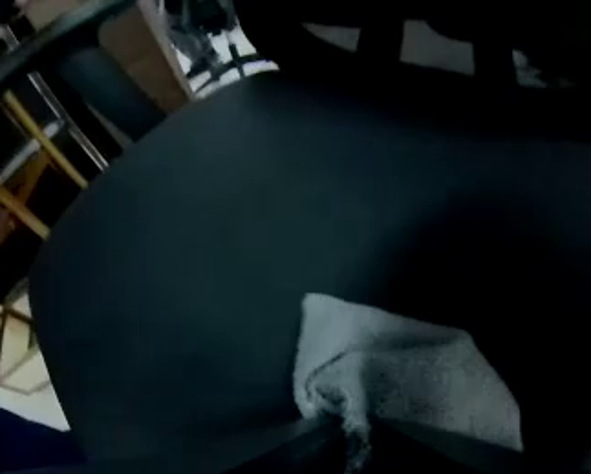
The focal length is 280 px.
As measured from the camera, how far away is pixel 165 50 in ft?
2.285

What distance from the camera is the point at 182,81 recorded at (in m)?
0.770

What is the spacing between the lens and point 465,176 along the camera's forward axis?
0.566 feet

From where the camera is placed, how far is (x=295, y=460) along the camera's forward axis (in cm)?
7.0

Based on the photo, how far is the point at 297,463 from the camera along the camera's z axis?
0.228 ft

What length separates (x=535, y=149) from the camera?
17.2 cm

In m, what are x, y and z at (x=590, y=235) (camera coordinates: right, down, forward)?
(0.182, -0.009, 0.113)

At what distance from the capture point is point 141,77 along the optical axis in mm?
706

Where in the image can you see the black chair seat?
(324,196)

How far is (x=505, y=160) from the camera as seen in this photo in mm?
172

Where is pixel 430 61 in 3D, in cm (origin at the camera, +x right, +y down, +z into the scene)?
(14.3, -20.9, 27.0)
